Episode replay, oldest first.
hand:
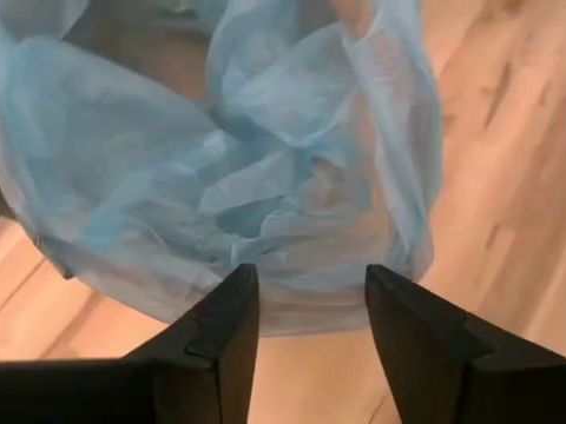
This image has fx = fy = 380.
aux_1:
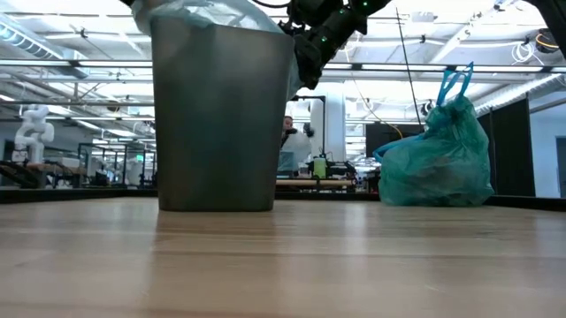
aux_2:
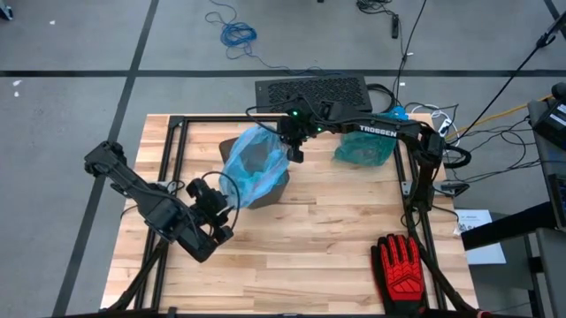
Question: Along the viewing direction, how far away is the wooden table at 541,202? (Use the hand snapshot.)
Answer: about 343 mm

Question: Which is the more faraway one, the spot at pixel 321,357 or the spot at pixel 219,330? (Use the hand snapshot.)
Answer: the spot at pixel 321,357

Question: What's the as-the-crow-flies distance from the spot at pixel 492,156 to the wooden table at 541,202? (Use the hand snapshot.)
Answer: about 60 mm

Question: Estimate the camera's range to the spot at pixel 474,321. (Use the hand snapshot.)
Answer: about 69 mm

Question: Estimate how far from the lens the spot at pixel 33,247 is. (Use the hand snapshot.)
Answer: about 422 mm

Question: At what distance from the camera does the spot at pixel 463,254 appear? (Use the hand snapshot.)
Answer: about 334 mm

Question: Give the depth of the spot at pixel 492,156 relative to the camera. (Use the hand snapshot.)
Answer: about 370 mm

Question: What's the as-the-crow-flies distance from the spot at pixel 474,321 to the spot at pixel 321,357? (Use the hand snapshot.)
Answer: about 267 mm

